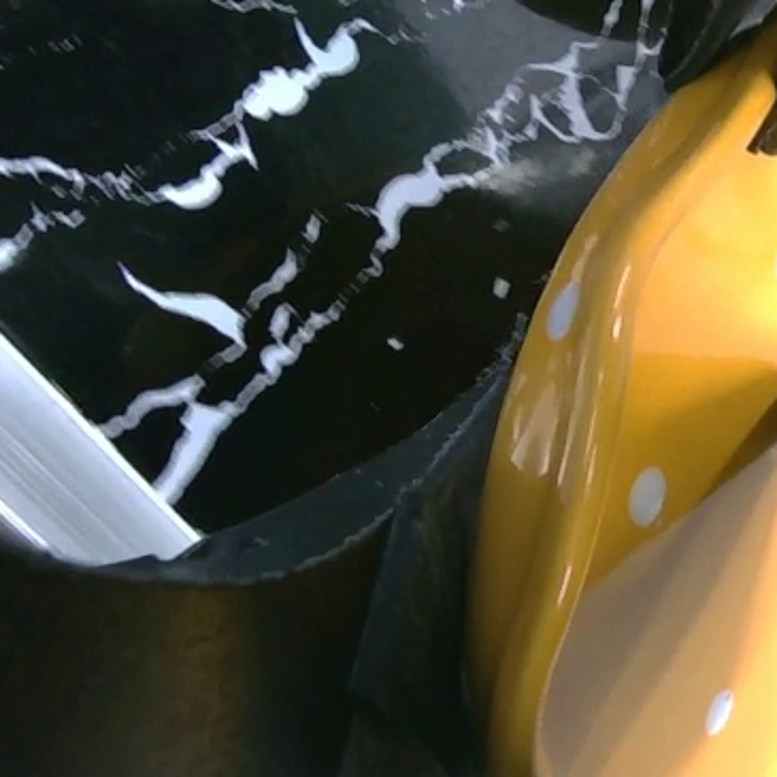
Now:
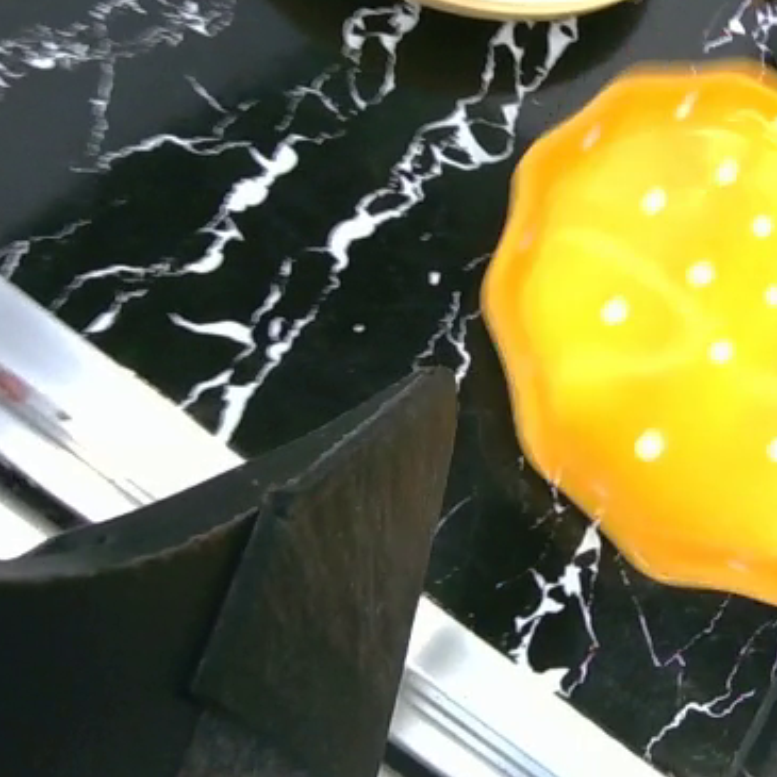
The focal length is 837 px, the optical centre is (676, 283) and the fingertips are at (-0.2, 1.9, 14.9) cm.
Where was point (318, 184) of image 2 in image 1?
[378, 107]
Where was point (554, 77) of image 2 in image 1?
[673, 46]
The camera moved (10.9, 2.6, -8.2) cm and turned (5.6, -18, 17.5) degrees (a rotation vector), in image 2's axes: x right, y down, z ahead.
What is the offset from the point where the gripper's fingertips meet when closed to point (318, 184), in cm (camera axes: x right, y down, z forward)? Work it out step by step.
Match in image 1: (378, 107)
Lens distortion: small
Without the rotation = (378, 107) rotated by (-5.6, 18, -17.5) degrees = (627, 251)
Parallax in x = 627 - 318 = 309 px
Pixels from centre = 627 - 676 = -49 px
Depth = (focal length * move right - pixels from centre * move ahead) / parallax = (837 * 10.9 - (-49) * (-8.2)) / 309 = (9123.3 - 401.8) / 309 = 8721.5 / 309 = 28.2 cm
Right of the camera: about -12.2 cm
Down from the camera: about -3.4 cm
From the fingertips = (right, down, depth) - fingertips = (-12.2, -3.4, 28.2) - (-0.2, 1.9, 14.9) = (-12.0, -5.3, 13.3) cm
If I closed now, would that point be between the fingertips? no
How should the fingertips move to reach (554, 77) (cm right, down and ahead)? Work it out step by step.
Match in image 1: (673, 46)
Lens distortion: small
Without the rotation = (673, 46) rotated by (-5.6, 18, -17.5) degrees = (876, 96)
Parallax in x = 876 - 554 = 322 px
Pixels from centre = 876 - 676 = 200 px
Depth = (focal length * move right - pixels from centre * move ahead) / parallax = (837 * 10.9 - 200 * (-8.2)) / 322 = (9123.3 - (-1640)) / 322 = 10763.3 / 322 = 33.4 cm
Right of the camera = (x - centre x) * depth / focal length = (554 - 676) * 33.4 / 837 = -4.9 cm
Down from the camera = (y - centre y) * depth / focal length = (77 - 283) * 33.4 / 837 = -8.2 cm
From the fingertips = (right, down, depth) - fingertips = (-4.9, -8.2, 33.4) - (-0.2, 1.9, 14.9) = (-4.7, -10.1, 18.5) cm
If I closed now, would that point be between the fingertips? no
